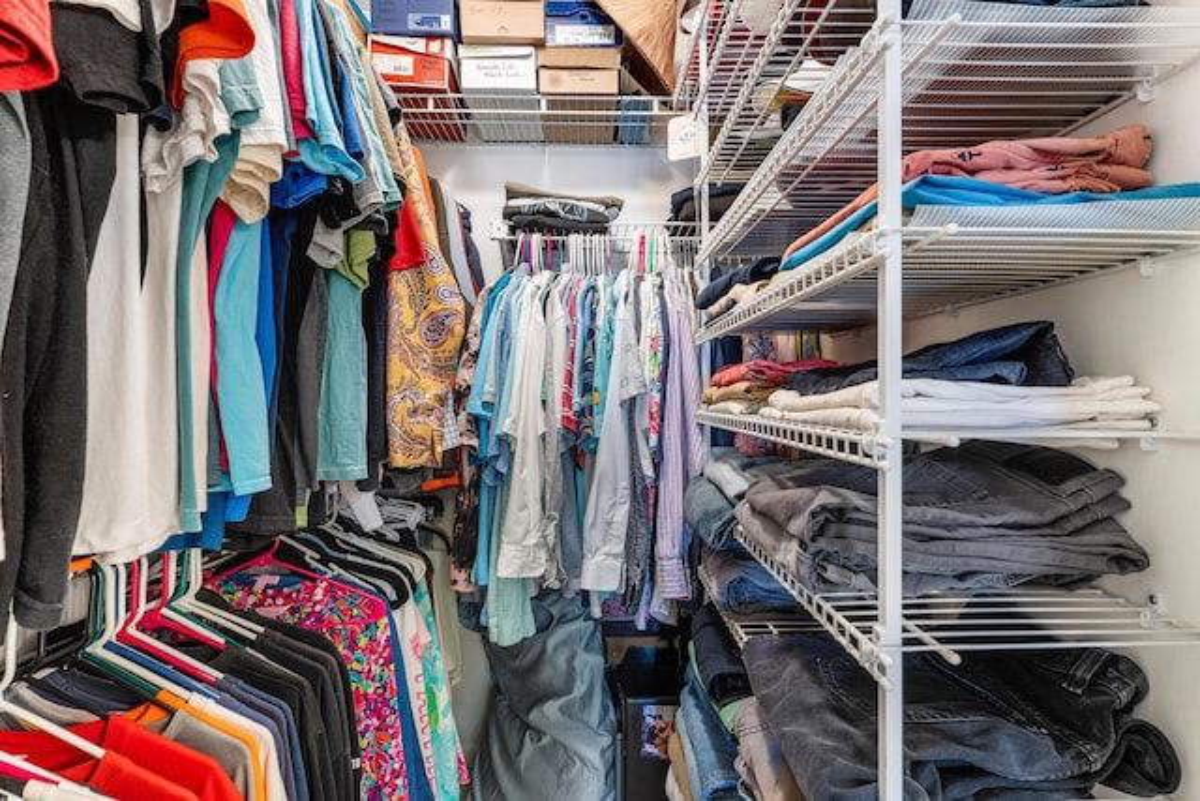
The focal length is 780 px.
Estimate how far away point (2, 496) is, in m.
0.804
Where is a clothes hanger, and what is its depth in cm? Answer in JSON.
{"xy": [128, 655], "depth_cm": 117.4}
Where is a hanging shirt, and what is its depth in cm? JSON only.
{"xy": [677, 449], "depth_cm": 172.6}
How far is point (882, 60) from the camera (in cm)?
93.9
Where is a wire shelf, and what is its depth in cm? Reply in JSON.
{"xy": [537, 120], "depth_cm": 206.5}
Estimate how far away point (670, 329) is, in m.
1.765
